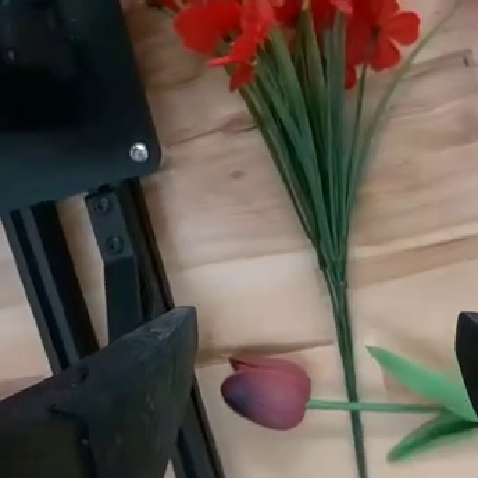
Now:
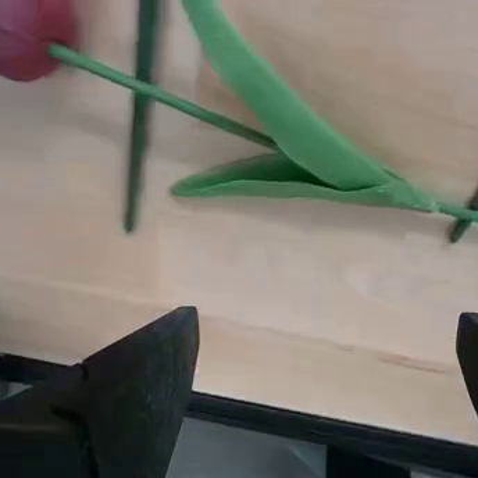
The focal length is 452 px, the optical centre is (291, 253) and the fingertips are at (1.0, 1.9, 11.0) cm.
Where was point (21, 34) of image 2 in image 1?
[293, 408]
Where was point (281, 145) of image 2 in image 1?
[455, 409]
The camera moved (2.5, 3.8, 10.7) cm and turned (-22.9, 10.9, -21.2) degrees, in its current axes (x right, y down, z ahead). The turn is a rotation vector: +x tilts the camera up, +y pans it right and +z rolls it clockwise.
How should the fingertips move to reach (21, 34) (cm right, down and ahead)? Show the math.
Match in image 1: (293, 408)
Lens distortion: small
With the camera's turn undone = (293, 408) rotated by (22.9, -10.9, 21.2) degrees = (187, 201)
Shift in y = 201 - 34 = 167 px
Pixels from centre = 201 - 253 = -52 px
Depth = (focal length * move down - pixels from centre * move ahead) / shift = (452 * 3.8 - (-52) * 10.7) / 167 = (1717.6 - (-556.4)) / 167 = 2274 / 167 = 13.6 cm
Right of the camera ≈ -8.2 cm
Down from the camera ≈ -6.8 cm
From the fingertips = (right, down, depth) - fingertips = (-8.2, -6.8, 13.6) - (1.0, 1.9, 11.0) = (-9.2, -8.7, 2.6) cm
Is that point where the fingertips would close? no
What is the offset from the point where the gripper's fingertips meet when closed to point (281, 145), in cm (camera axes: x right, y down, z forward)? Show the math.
Match in image 1: (455, 409)
Lens distortion: small
With the camera's turn undone = (455, 409) rotated by (22.9, -10.9, 21.2) degrees = (328, 252)
Shift in y = 252 - 145 = 107 px
Pixels from centre = 252 - 253 = -1 px
Depth = (focal length * move down - pixels from centre * move ahead) / shift = (452 * 3.8 - (-1) * 10.7) / 107 = (1717.6 - (-10.7)) / 107 = 1728.3 / 107 = 16.2 cm
Right of the camera = (x - centre x) * depth / focal length = (281 - 291) * 16.2 / 452 = -0.4 cm
Down from the camera = (y - centre y) * depth / focal length = (145 - 253) * 16.2 / 452 = -3.9 cm
From the fingertips = (right, down, depth) - fingertips = (-0.4, -3.9, 16.2) - (1.0, 1.9, 11.0) = (-1.4, -5.8, 5.2) cm
Is that point where the fingertips would close? no
